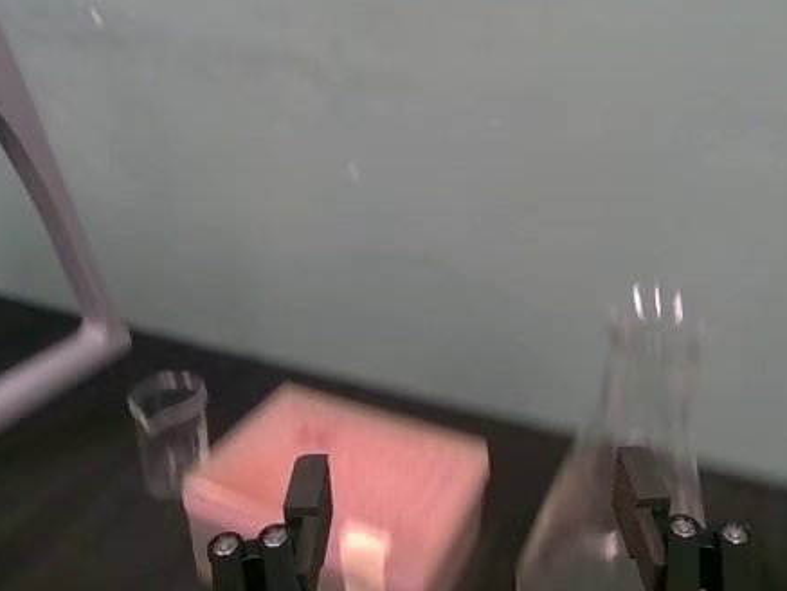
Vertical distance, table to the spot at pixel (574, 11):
22.4 cm
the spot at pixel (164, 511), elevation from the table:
0.0 cm
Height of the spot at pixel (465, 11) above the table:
21.9 cm
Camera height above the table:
27.2 cm
